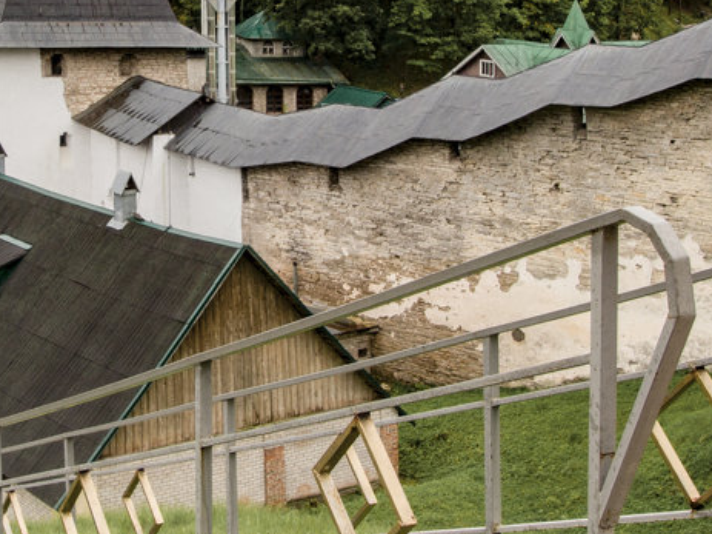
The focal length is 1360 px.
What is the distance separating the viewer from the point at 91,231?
17.2 metres

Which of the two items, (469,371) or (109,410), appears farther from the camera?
(469,371)

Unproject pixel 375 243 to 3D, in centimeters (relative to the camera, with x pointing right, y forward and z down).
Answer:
(25, 1818, -32)

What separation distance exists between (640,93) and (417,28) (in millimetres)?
21096

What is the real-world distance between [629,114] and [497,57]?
59.6 ft

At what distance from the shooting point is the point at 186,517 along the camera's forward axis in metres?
11.4

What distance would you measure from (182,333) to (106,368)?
112 centimetres

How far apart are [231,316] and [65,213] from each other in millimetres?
4537

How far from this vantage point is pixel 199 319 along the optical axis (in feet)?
46.9

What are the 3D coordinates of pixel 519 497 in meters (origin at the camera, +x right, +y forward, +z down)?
(1.45, 12.72, 2.06)

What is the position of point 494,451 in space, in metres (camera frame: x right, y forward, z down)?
(0.40, 4.12, 0.54)

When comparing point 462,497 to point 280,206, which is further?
point 280,206

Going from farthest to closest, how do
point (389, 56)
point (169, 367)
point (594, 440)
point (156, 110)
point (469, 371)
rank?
point (389, 56) > point (156, 110) > point (469, 371) > point (169, 367) > point (594, 440)

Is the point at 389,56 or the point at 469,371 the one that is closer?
the point at 469,371

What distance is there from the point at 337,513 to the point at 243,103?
33.9 metres

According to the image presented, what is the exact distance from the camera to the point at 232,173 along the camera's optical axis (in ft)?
63.4

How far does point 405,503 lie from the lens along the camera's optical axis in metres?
3.98

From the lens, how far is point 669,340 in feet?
9.78

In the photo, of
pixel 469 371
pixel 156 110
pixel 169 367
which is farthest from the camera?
pixel 156 110

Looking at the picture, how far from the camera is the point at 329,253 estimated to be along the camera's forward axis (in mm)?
18611

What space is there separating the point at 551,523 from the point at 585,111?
12687mm

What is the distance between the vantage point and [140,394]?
43.4ft

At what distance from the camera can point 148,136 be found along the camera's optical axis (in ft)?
67.2
